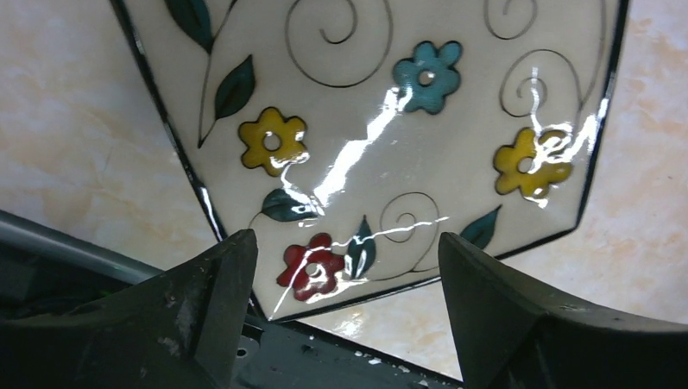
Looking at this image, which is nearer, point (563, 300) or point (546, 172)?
point (563, 300)

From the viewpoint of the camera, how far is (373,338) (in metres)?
0.28

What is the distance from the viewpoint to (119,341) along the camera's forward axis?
0.198 feet

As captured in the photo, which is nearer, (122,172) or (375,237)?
(122,172)

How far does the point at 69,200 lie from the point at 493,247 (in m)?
0.24

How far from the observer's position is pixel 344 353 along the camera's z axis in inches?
11.13

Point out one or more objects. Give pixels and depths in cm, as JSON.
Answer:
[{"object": "black base rail", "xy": [318, 357], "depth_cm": 27.8}, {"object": "square floral plate", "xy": [362, 116], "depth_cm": 18.1}]

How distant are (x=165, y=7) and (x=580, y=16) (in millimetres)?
182

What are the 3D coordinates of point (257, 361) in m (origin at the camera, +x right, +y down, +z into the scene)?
(-0.062, 0.120, 0.266)

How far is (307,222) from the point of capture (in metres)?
0.20

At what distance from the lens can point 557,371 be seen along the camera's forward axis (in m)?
0.07

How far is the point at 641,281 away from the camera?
0.32 m

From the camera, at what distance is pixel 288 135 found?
178 millimetres

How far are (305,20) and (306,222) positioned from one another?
101 millimetres

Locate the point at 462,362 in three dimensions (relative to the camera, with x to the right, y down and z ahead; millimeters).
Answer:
(37, 53, 117)

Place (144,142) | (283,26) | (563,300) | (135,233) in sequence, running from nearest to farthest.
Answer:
(563,300) → (283,26) → (144,142) → (135,233)

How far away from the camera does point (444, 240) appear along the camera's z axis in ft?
0.46

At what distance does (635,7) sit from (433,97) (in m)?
0.12
